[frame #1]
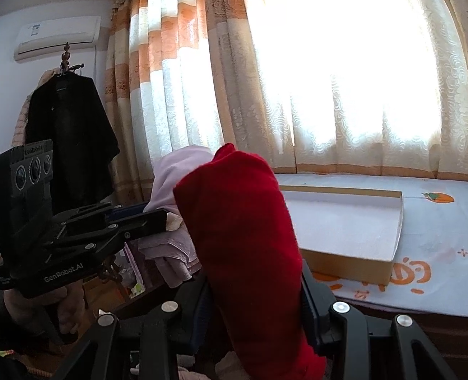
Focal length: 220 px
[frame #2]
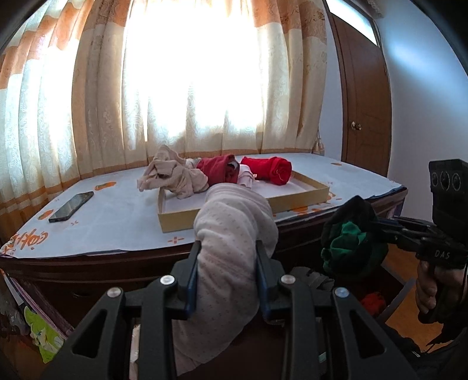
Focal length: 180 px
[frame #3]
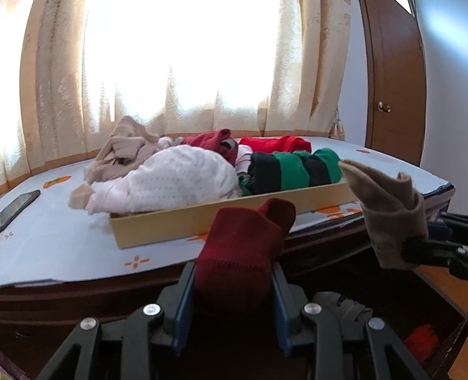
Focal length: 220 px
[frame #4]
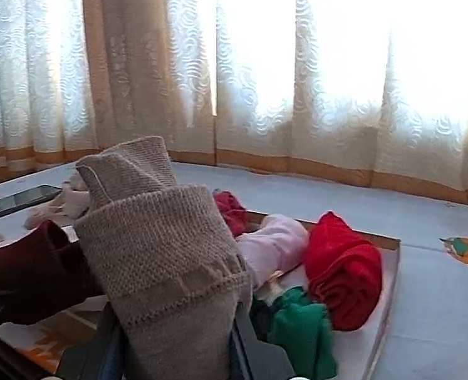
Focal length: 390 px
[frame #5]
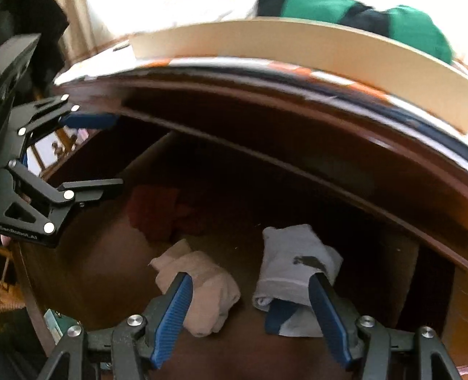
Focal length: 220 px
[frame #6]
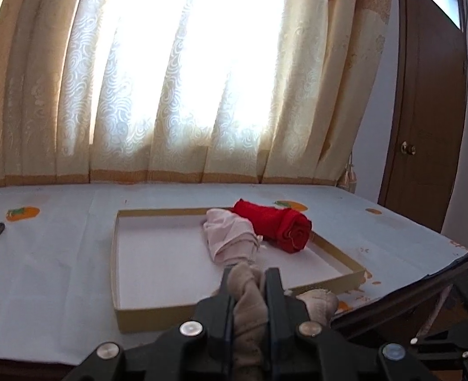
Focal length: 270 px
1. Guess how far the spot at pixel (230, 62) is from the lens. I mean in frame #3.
0.586 meters
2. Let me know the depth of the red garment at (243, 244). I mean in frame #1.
0.084 meters
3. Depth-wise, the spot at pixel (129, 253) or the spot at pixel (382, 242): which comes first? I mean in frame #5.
The spot at pixel (382, 242)
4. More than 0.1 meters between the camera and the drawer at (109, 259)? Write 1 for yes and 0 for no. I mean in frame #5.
1
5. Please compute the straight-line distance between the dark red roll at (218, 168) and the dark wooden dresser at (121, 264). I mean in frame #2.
0.234 meters
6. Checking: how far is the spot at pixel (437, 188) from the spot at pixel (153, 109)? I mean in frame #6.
1.541 meters
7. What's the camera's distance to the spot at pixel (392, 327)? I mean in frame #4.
0.272 meters
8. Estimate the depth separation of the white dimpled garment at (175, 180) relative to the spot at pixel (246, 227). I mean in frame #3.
0.058 meters
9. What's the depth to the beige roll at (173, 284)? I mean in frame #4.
0.097 meters
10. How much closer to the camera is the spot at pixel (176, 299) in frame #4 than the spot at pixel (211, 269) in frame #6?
0.236 meters
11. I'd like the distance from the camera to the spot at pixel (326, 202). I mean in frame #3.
0.221 meters
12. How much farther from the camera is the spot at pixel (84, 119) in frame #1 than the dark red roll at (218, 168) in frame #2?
0.686 meters
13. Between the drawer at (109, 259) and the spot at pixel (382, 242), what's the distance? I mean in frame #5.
0.276 meters
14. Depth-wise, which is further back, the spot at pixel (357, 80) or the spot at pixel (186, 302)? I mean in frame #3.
The spot at pixel (357, 80)
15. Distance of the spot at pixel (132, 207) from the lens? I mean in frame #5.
0.229 meters
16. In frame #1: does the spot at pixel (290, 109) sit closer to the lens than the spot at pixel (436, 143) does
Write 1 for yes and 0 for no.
0
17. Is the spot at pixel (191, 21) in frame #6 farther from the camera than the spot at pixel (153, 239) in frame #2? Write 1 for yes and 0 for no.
1
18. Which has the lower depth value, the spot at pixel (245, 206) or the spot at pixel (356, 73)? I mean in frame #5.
The spot at pixel (356, 73)
